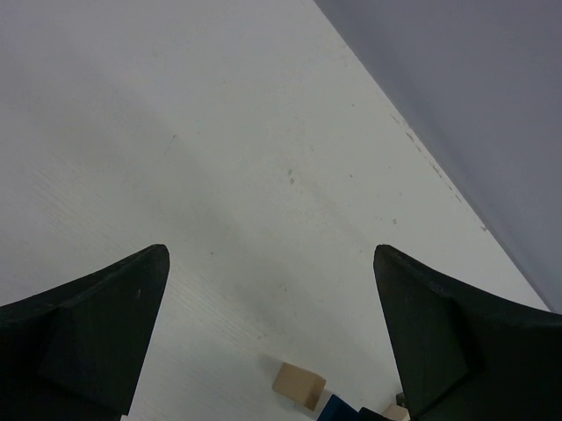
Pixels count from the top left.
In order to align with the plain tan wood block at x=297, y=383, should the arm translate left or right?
right
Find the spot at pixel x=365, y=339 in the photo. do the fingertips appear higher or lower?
higher
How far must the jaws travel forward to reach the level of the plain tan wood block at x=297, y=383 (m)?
0.017 meters
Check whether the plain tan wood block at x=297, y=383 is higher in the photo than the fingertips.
no
